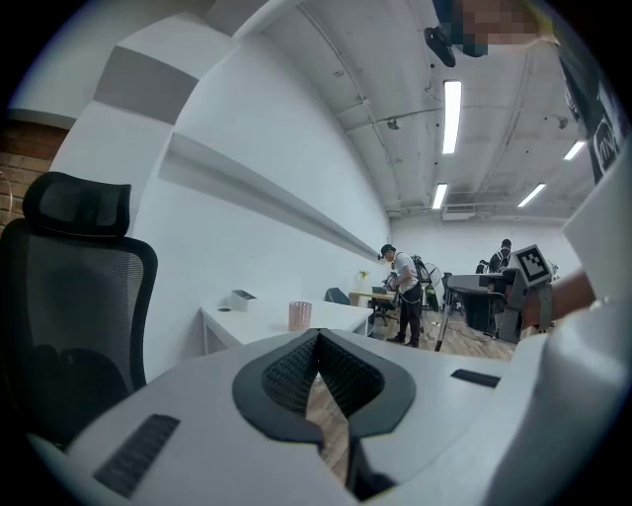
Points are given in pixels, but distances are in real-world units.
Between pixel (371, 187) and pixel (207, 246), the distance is 3.41 m.
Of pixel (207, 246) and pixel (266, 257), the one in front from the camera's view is pixel (207, 246).
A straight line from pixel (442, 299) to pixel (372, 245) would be 3.69 m long.
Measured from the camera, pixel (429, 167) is 2.85 m away.
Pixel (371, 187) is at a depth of 3.16 m.
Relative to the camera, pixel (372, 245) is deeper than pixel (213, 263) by 2.14 m.
